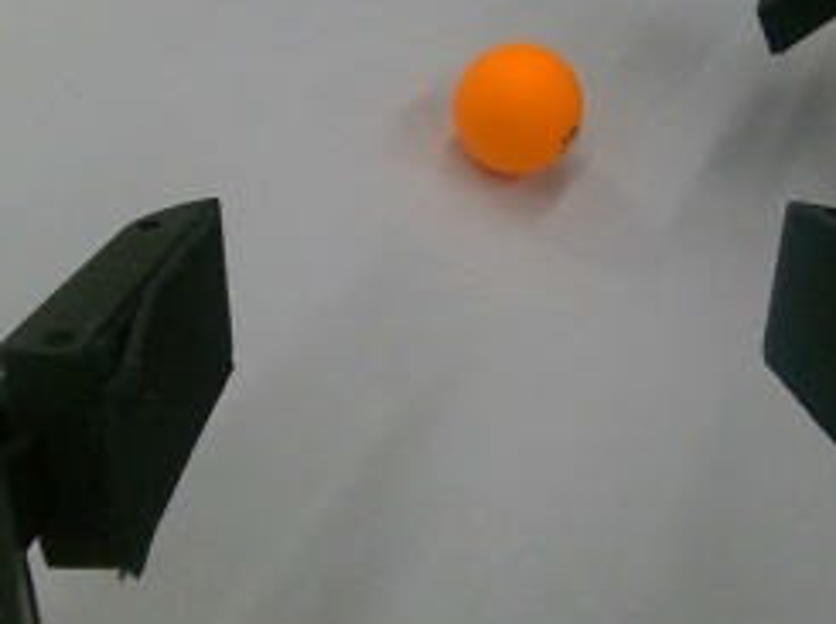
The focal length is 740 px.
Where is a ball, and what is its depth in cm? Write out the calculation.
Location: (520, 110)
Opposite edges: (516, 42), (516, 179)
Size in the image = 179 - 42 = 137 px
Real size ≈ 4.1 cm
Distance from the camera = focal length · real size / size in the image = 740 · 4.1 / 137 = 22.1 cm
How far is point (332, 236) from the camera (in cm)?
21.4
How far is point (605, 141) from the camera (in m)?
0.261
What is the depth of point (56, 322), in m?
0.070
